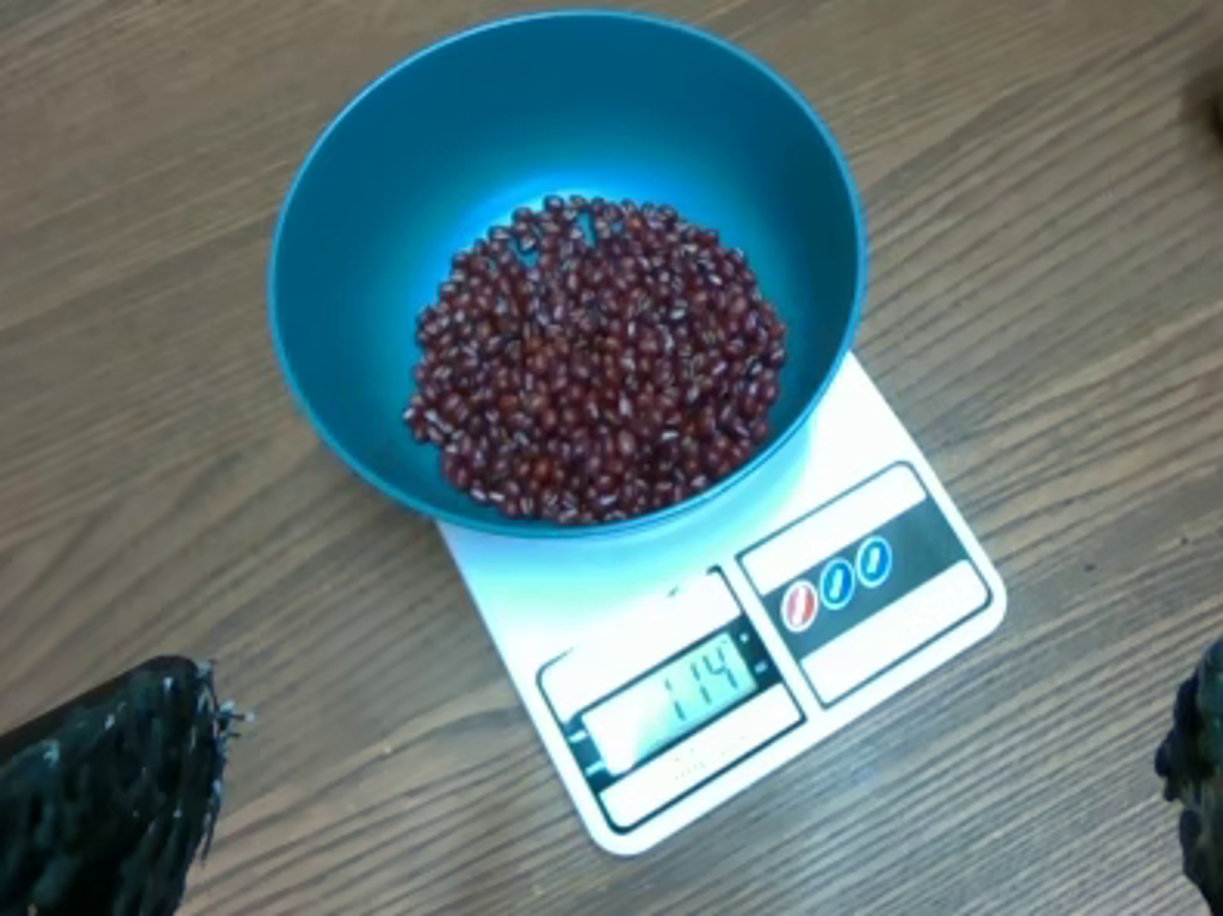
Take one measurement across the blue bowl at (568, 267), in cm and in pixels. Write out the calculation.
Actual size ≈ 16.5 cm
Edge pixels: (270, 275), (865, 275)
Apparent size = 865 - 270 = 595 px
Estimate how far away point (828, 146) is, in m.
0.294
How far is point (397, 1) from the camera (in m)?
0.454
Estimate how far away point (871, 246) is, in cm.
39.9
